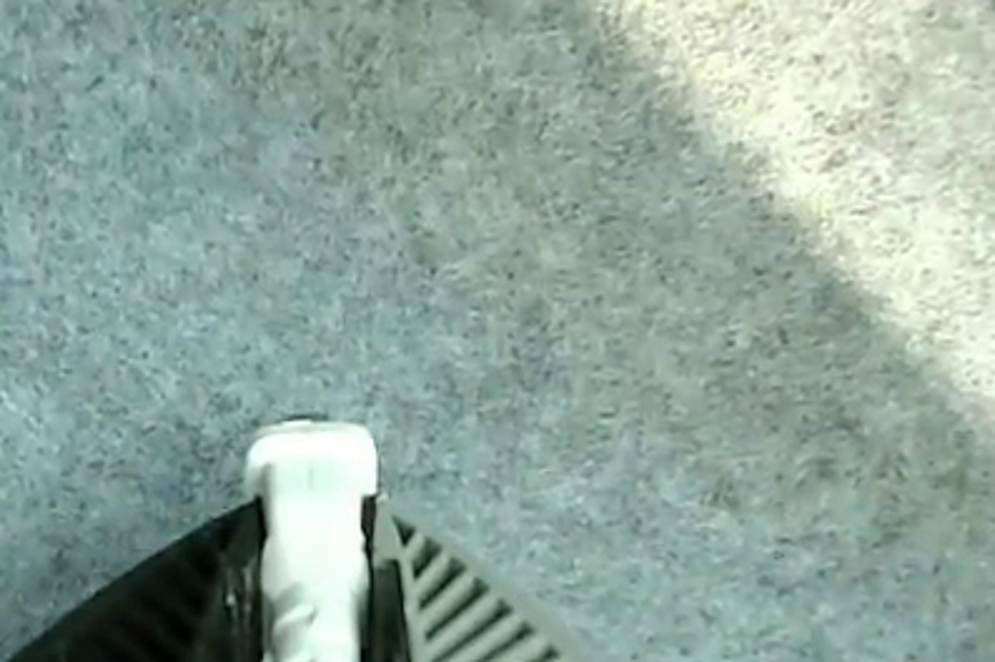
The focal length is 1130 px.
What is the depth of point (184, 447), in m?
0.15
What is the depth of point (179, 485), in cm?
15.6
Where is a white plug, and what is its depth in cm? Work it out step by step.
Position in the image: (309, 492)
Edge pixels: (261, 593), (367, 593)
Apparent size = 367 - 261 = 106 px
Actual size ~ 1.1 cm
Depth = focal length * actual size / apparent size = 1130 * 1.1 / 106 = 11.7 cm
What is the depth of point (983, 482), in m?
0.17
